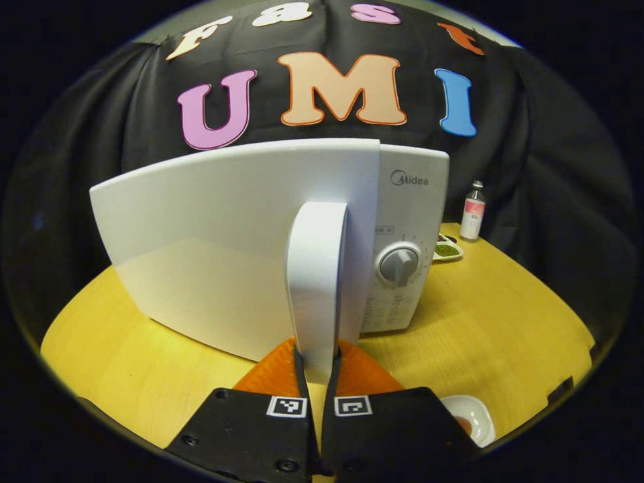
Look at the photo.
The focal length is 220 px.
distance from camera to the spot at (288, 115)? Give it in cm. Around 47.9 cm.
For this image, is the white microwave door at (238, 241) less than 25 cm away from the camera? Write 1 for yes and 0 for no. 1
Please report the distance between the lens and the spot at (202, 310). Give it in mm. Approximately 159 mm.
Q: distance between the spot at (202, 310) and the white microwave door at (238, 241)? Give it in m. They're about 0.098 m apart.
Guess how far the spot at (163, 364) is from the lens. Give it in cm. Close to 17.6 cm.
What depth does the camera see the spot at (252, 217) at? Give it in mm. Roughly 108 mm from the viewpoint.
